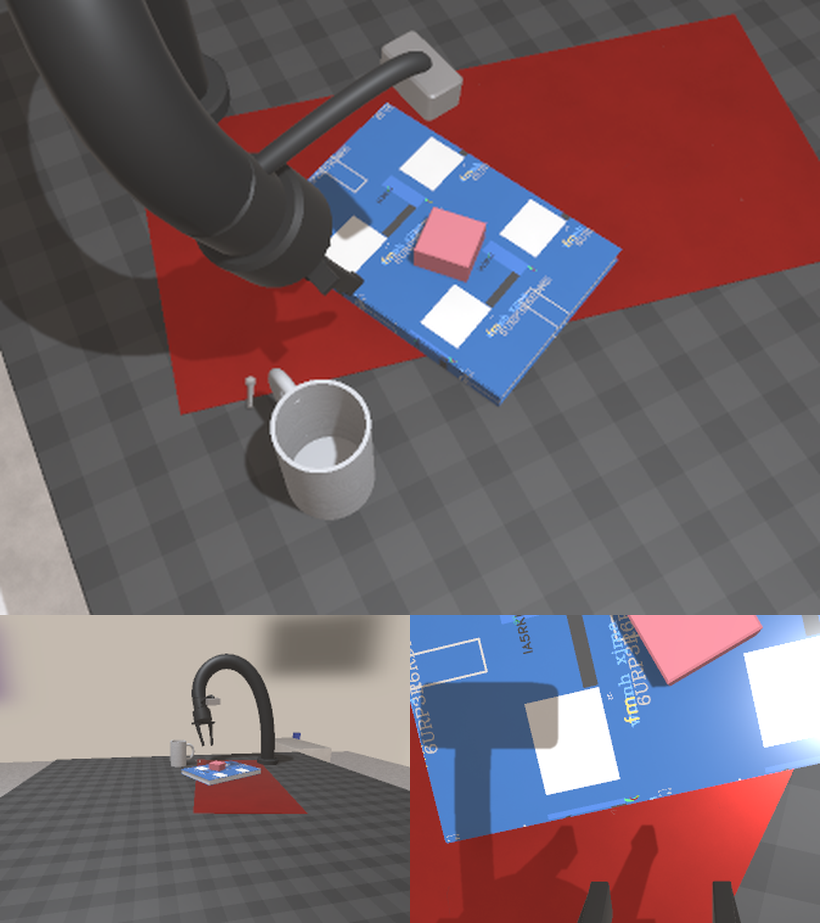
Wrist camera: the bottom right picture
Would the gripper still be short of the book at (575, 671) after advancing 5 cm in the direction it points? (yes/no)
yes

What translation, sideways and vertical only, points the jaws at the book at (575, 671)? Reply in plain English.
In the wrist camera view, aligning the jaws with the book at (575, 671) takes a move of 4.4 cm left and 4.0 cm up.

